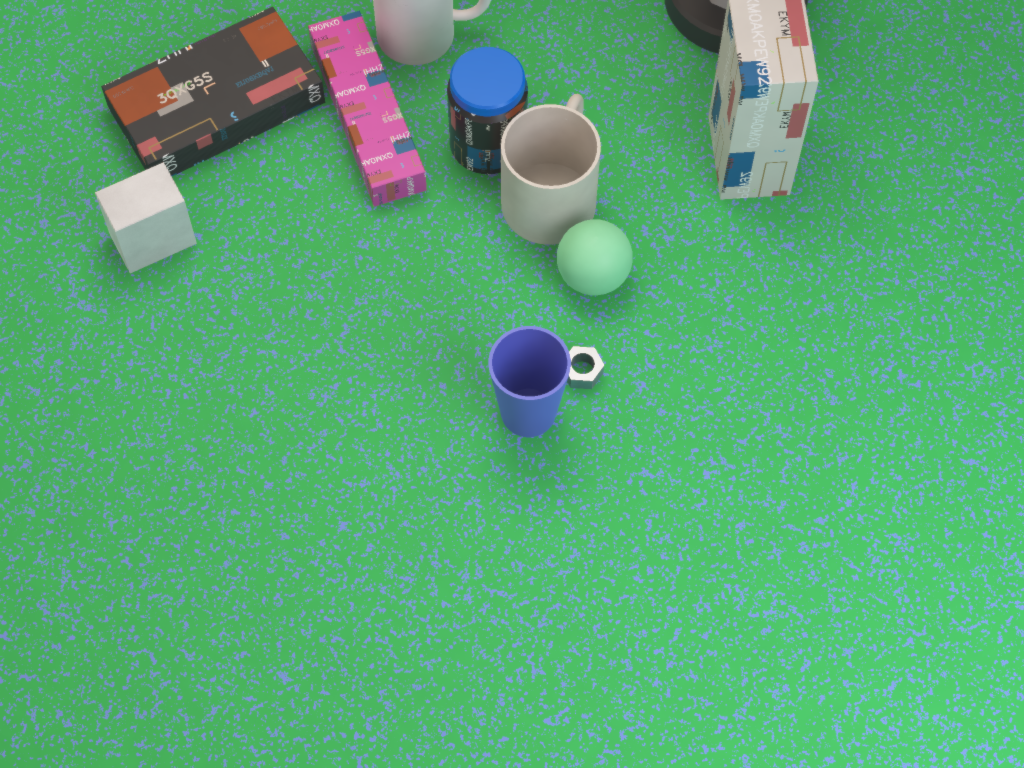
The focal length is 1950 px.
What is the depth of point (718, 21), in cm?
182.4
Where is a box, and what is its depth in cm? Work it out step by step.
Location: (367, 108)
Edge pixels: (339, 118), (394, 97)
Span in pixels = √((394 − 339)² + (118 − 97)²) = 59 px
Physical span ≈ 5.4 cm
Depth = focal length × physical span ÷ span in pixels = 1950 × 5.4 ÷ 59 = 178.5 cm
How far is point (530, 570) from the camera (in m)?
1.624
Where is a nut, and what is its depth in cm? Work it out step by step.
Location: (589, 377)
Edge pixels: (584, 388), (587, 347)
Span in pixels = √((587 − 584)² + (388 − 347)²) = 41 px
Physical span ≈ 3.7 cm
Depth = focal length × physical span ÷ span in pixels = 1950 × 3.7 ÷ 41 = 176.0 cm
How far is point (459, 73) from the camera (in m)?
1.708
